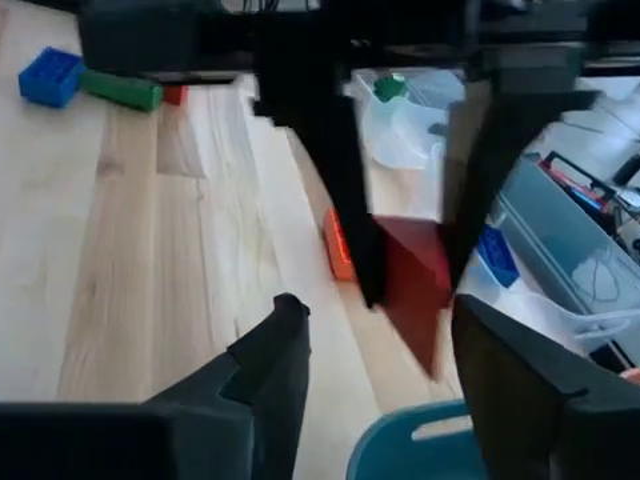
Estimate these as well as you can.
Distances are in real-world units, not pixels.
how far is it the spot at (418, 128) to the spot at (188, 414)
464 millimeters.
Report the depth difference of the spot at (611, 222) with respect to the spot at (4, 260).
1583 millimeters.
Which is closest to the camera between the spot at (407, 140) and the spot at (582, 172)?
The spot at (407, 140).
Let me know the depth of the spot at (96, 199).
321 millimeters.
Let me know how far beyond the spot at (188, 414) the spot at (418, 128) sits along the viewing direction.
426 millimeters.
